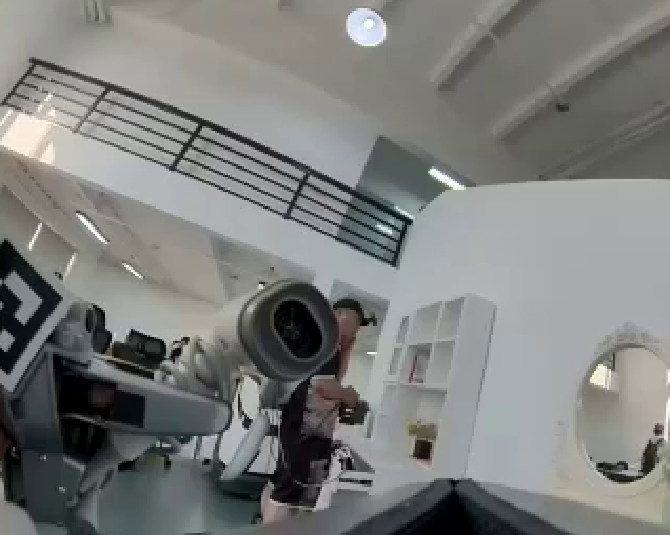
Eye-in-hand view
| camera-to-point (390, 116) distance (feet) | 17.2 |
| point (473, 321) depth estimate (feet) | 6.1 |
| nearer to lens (point (333, 270) / point (635, 441)) | point (635, 441) |
| range point (464, 121) to point (635, 441) (feet) | 20.4 |
| point (464, 121) depth estimate (feet) | 18.6 |
